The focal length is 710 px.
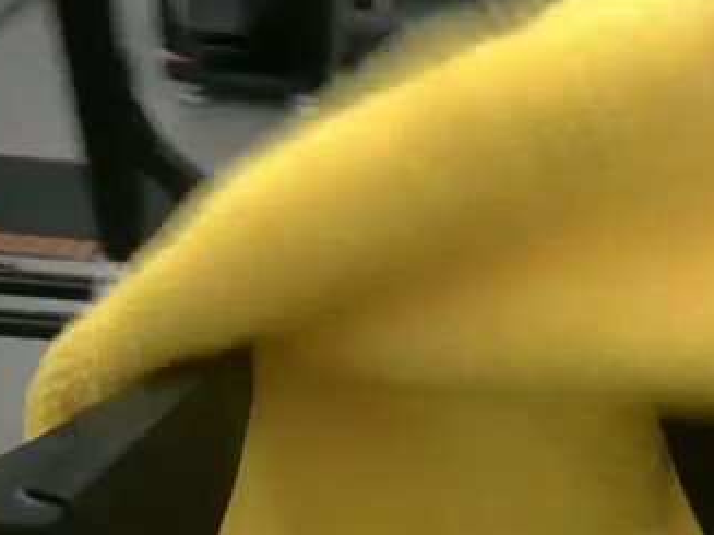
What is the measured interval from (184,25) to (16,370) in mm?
1475

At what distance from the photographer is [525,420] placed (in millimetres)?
98

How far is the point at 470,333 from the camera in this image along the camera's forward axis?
0.283 ft

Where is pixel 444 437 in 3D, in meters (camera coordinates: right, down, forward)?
(0.013, 0.024, 0.101)

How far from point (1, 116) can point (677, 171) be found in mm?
3018

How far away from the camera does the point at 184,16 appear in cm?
263.8

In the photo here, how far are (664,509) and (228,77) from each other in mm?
2834

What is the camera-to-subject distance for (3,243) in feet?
7.01

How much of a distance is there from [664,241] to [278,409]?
0.190 feet

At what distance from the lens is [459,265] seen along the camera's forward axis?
83 mm

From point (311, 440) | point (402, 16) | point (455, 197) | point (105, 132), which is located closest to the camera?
point (455, 197)

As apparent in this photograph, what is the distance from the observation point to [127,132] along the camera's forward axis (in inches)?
21.37

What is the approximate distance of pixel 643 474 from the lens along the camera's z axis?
9.9 centimetres

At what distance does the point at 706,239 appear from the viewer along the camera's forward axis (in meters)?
0.08

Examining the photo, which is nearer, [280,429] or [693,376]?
[693,376]

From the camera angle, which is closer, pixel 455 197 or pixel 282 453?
pixel 455 197

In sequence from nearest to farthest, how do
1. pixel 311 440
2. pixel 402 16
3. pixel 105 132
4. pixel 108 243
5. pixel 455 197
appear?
1. pixel 455 197
2. pixel 311 440
3. pixel 105 132
4. pixel 108 243
5. pixel 402 16

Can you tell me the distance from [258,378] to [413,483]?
2.7 centimetres

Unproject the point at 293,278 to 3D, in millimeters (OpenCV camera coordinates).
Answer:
(-7, 1, 85)

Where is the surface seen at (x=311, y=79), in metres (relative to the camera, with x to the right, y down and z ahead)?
(-0.181, -0.753, 2.817)

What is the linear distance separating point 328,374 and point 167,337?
2.2 cm

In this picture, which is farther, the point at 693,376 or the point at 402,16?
the point at 402,16

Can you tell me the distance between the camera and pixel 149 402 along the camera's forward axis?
80mm
